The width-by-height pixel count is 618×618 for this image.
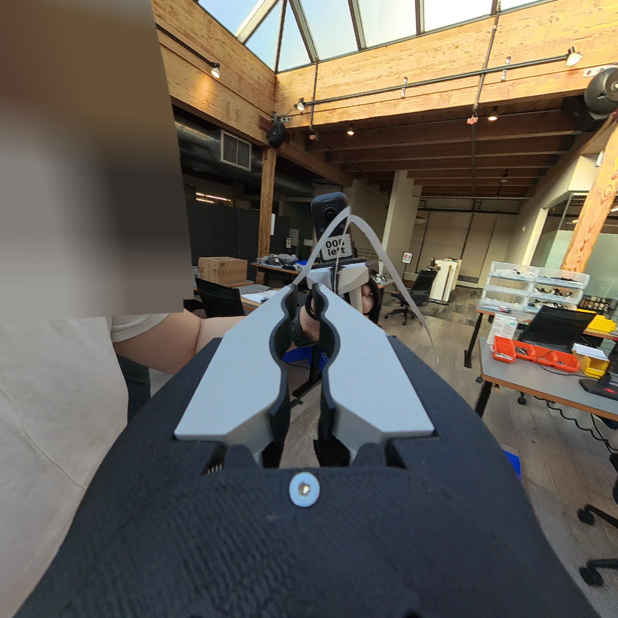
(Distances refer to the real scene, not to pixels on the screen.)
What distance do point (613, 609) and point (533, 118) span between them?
17.364 ft

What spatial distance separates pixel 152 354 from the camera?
0.37 m

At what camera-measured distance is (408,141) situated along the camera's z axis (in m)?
4.72

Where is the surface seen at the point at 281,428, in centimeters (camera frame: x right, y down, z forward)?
(-0.8, 3.5, 7.5)

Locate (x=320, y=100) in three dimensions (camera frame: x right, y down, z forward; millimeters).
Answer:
(191, -3391, 4218)

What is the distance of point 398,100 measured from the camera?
3.70m

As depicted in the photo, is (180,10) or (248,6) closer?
(180,10)

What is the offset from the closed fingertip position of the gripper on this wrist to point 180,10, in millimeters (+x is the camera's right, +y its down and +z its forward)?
(-1571, -3647, 3025)

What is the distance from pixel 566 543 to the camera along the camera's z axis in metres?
1.33

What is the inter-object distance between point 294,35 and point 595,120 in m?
4.31

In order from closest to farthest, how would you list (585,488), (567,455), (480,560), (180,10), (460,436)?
(480,560) → (460,436) → (585,488) → (567,455) → (180,10)

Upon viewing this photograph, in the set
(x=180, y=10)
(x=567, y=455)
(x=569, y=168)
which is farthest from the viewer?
(x=569, y=168)

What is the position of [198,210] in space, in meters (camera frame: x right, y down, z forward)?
(-2.108, -1.875, 4.943)

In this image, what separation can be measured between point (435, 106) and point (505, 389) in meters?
3.67

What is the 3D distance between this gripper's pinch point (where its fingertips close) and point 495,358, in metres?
1.90

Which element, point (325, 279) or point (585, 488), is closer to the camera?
point (325, 279)

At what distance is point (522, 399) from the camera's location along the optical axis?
98.86 inches

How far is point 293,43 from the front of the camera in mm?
4207

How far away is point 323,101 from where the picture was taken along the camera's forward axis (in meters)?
4.20

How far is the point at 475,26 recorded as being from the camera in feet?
10.28

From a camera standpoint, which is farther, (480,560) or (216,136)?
(216,136)

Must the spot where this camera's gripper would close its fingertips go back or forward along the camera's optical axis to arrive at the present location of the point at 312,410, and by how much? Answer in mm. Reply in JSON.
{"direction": "forward", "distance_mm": 1970}

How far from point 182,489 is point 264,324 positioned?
0.06 meters

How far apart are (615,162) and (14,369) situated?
15.057 feet

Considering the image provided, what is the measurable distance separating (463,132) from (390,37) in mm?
1787

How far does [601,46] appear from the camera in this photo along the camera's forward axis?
2.65 meters

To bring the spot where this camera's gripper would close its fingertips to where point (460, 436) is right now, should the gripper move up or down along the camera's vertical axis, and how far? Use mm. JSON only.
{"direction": "down", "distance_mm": 44}
